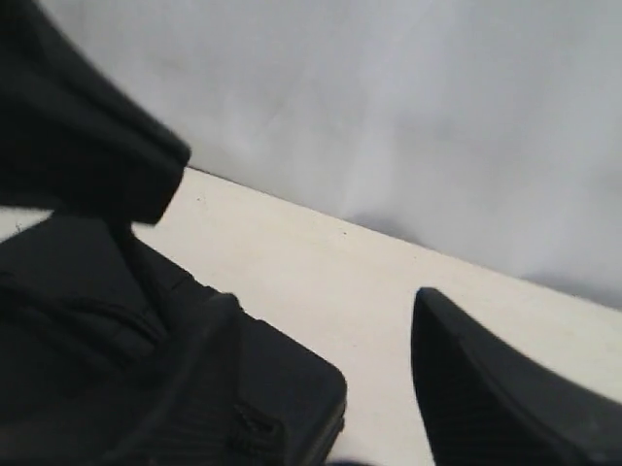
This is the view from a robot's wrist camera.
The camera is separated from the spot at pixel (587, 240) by forty centimetres.
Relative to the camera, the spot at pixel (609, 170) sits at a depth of thirty-six centimetres.
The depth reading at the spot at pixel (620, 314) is forty-three centimetres.
